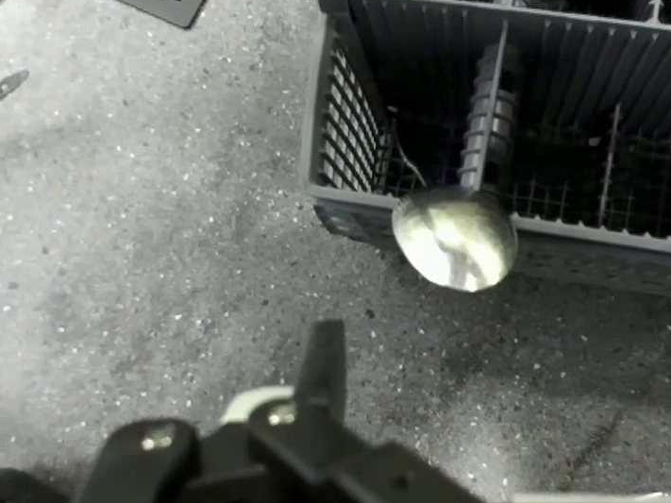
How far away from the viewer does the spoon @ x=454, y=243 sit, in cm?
20.0 cm

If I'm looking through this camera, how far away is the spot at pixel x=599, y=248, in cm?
22.4 cm

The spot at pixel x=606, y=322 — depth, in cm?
32.4 cm

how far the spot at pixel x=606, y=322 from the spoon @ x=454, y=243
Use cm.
16.2 cm

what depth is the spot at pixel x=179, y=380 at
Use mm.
362 mm

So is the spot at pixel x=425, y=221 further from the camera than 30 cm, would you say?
No

